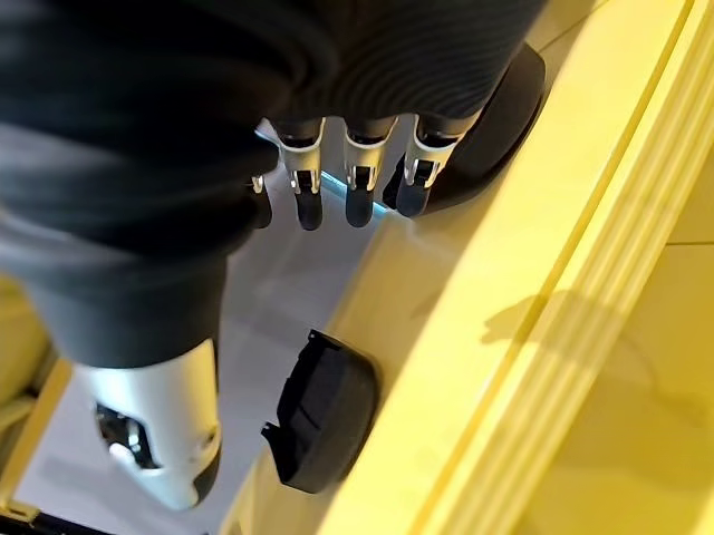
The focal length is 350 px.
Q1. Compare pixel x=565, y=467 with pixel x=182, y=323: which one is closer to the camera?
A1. Pixel x=182, y=323

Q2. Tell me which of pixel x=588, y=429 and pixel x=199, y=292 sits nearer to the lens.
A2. Pixel x=199, y=292

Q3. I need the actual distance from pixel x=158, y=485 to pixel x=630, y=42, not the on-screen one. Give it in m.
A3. 0.35 m

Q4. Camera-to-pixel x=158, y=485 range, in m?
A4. 0.08 m

